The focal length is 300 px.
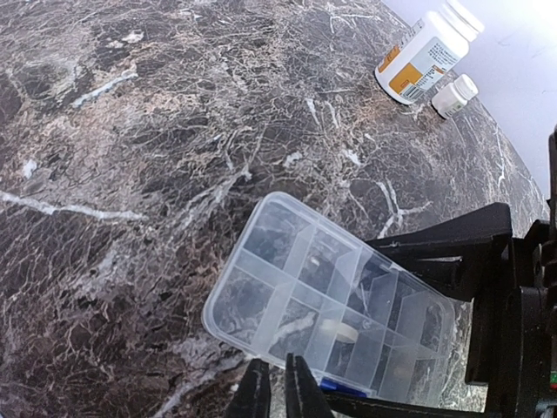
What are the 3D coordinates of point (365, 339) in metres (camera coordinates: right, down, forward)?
(0.042, 0.058, 0.122)

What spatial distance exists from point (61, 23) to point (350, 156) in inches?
8.57

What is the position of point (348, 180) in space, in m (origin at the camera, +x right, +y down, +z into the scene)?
(0.047, -0.018, 0.177)

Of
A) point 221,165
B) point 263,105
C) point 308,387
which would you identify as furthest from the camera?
point 263,105

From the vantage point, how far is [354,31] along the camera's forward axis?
0.283 metres

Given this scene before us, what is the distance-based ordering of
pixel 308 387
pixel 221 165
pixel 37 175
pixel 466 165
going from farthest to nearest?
1. pixel 466 165
2. pixel 221 165
3. pixel 37 175
4. pixel 308 387

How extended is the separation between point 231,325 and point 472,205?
242mm

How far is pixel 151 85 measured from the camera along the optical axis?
147mm

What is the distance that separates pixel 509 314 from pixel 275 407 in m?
0.104

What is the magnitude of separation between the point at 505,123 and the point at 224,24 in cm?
53.5

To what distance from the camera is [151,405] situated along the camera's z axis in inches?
3.54

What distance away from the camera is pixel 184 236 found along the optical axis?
0.123m

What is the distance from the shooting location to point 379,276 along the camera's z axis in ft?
0.442

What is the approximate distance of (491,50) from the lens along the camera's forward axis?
0.381 metres

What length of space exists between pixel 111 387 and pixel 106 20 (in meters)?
0.214

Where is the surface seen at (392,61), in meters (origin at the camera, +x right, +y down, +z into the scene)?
(0.107, -0.131, 0.227)

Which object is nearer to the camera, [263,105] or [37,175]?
[37,175]

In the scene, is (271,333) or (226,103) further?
(226,103)

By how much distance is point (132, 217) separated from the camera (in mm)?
117

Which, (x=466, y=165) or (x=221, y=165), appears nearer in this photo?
(x=221, y=165)

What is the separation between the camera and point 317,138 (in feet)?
0.594

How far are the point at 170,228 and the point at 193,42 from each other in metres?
0.132

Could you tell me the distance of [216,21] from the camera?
0.194 metres
